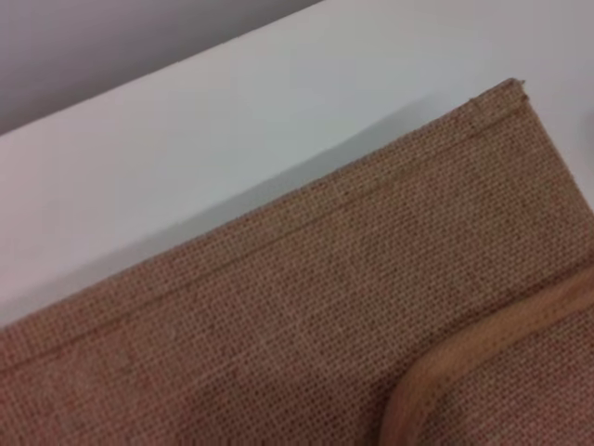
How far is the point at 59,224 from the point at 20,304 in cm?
4.0

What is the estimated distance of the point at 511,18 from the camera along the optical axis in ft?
1.165

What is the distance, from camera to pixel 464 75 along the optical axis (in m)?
0.337

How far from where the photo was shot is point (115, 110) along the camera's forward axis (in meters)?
0.293

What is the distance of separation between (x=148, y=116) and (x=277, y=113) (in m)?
0.067

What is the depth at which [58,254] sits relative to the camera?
0.271 m

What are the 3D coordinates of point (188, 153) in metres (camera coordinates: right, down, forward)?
(-0.053, -0.037, 0.292)

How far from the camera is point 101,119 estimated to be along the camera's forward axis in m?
0.291

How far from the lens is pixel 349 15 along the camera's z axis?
13.13 inches

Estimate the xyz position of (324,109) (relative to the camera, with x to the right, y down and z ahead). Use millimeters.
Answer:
(19, -64, 313)

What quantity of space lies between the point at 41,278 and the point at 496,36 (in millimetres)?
292

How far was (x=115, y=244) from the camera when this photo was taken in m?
0.273

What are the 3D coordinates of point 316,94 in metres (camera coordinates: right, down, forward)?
(0.014, -0.073, 0.315)

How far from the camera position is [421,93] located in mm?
326

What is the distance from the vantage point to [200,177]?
28.9cm

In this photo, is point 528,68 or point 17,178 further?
point 528,68

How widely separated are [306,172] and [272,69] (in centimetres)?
6.4

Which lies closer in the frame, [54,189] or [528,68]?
[54,189]

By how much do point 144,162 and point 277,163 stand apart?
2.67 inches

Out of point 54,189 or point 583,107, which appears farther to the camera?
point 583,107

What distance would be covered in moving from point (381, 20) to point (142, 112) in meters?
0.151
